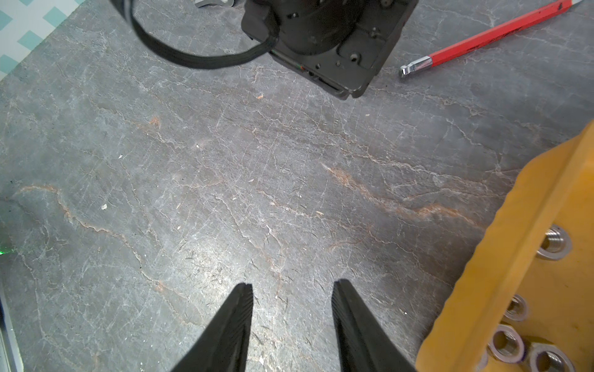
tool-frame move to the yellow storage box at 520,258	Right: 11.8 cm / up: 0.6 cm / forward: 1.9 cm.
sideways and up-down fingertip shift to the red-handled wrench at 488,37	Right: 18.3 cm / up: 11.4 cm.
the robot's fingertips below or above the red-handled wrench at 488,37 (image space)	Below.
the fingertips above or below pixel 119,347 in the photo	Above.
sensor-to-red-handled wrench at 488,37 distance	19.6 cm.
